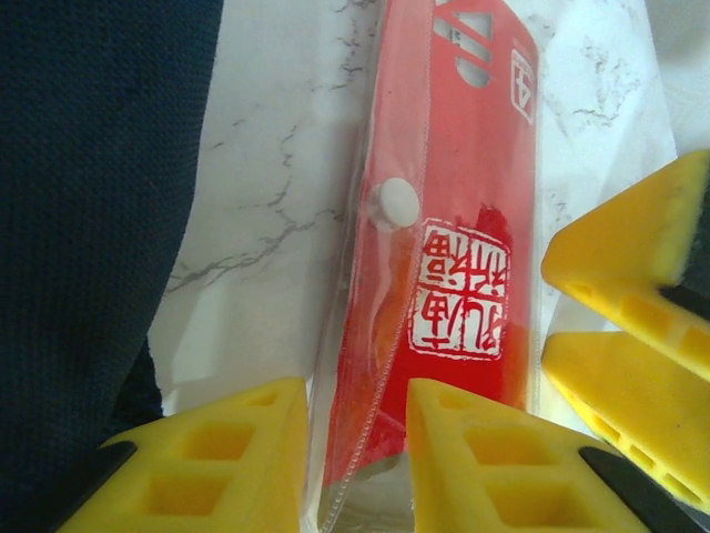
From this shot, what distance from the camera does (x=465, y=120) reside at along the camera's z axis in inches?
5.08

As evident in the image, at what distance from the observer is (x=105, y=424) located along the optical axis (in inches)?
2.74

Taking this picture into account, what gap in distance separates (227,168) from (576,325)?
5.72 inches

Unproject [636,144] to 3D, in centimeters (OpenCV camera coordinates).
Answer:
(14.6, -6.2, 22.2)

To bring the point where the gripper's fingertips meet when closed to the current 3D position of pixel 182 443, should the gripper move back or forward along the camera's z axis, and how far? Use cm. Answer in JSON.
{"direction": "back", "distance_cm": 2.9}

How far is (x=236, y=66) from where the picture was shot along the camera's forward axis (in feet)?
0.316

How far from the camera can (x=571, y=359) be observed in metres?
0.150

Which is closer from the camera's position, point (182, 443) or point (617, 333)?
point (182, 443)

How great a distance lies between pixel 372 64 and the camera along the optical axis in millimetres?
120

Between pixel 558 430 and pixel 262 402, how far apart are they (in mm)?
51

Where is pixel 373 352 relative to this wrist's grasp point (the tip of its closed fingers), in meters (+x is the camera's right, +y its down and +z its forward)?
(0.004, -0.009, 0.008)

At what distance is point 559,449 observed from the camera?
6.3cm

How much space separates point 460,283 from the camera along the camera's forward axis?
12.0 centimetres

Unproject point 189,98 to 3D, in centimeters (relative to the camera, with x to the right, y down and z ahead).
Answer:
(-3.0, -3.0, 7.9)

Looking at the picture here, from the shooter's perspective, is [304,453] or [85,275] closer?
[85,275]

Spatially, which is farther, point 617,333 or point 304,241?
point 617,333

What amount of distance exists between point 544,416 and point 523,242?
63 millimetres

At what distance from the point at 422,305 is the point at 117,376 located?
0.231 feet

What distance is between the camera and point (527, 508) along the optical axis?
6.0cm

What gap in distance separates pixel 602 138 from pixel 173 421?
21.1 cm

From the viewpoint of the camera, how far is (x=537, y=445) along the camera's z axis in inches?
2.58

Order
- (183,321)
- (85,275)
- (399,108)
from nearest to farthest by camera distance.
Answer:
(85,275) < (183,321) < (399,108)

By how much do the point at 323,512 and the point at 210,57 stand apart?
9.9 cm

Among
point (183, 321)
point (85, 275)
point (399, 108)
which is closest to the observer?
point (85, 275)

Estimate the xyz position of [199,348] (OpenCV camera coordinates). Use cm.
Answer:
(-3.1, 1.7, 8.6)

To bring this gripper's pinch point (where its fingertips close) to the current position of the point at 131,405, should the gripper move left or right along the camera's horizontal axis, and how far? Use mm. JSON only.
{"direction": "left", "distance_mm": 41}

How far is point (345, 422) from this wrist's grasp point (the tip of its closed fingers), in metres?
0.008
